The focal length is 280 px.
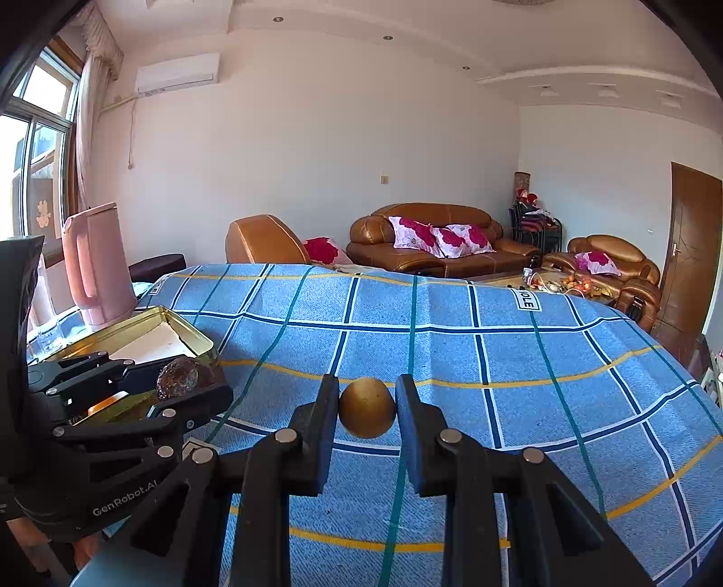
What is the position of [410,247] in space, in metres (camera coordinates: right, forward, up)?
(0.382, 2.290, 0.536)

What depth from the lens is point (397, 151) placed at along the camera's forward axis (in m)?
2.63

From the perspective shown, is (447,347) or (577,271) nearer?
(447,347)

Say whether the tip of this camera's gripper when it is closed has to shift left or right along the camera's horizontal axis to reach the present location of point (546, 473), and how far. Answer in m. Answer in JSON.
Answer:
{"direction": "right", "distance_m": 0.048}

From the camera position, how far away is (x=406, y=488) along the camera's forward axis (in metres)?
0.16

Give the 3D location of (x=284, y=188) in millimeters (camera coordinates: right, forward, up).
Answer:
(-734, 2296, 1123)

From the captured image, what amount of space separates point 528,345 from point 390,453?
0.657 ft

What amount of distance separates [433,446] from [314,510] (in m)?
0.12

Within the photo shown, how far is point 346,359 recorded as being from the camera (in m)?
0.29

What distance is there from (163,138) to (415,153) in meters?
2.60

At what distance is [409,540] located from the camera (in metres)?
0.12

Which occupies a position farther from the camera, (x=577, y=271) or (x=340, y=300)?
(x=577, y=271)

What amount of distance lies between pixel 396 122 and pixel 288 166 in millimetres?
1295

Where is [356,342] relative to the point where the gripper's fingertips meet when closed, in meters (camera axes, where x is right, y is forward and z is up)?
(-0.010, 0.180, 0.001)

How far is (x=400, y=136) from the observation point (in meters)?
2.57

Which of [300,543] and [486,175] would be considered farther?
[486,175]

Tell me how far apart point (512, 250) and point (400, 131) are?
72.91 inches

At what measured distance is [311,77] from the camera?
1927 millimetres

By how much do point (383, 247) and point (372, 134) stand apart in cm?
127.6

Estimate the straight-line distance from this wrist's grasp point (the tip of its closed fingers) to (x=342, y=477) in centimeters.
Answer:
8.8

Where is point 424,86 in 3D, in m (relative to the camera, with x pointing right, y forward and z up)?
(0.705, 2.430, 2.667)

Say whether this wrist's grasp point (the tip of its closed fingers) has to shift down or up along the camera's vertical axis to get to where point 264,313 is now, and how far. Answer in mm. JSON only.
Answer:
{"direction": "up", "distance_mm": 34}

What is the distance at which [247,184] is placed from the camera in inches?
83.65

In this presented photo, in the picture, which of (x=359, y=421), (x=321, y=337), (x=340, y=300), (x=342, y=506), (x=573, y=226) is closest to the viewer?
(x=359, y=421)

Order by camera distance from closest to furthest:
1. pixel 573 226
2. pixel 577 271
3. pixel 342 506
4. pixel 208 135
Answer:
1. pixel 342 506
2. pixel 208 135
3. pixel 577 271
4. pixel 573 226

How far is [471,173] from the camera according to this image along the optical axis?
3.15m

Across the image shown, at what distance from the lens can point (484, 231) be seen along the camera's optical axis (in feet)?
9.79
